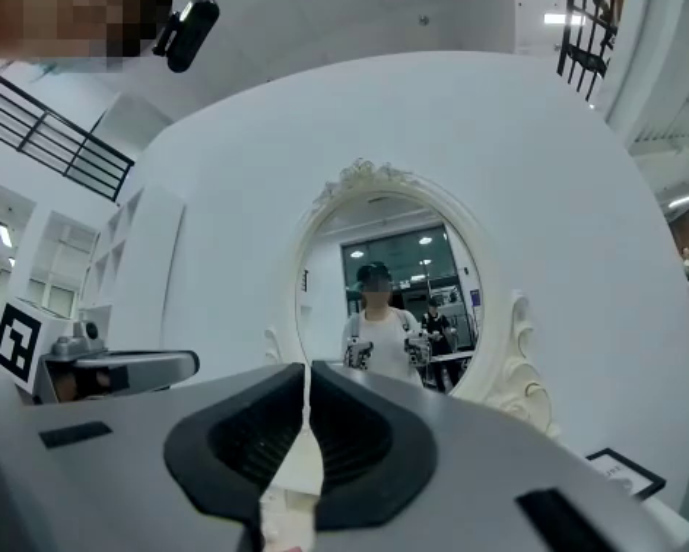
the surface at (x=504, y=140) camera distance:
0.479 m
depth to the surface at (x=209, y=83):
2.856 m
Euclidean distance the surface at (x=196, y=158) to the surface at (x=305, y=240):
1.172 m
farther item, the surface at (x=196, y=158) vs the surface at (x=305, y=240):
The surface at (x=196, y=158)
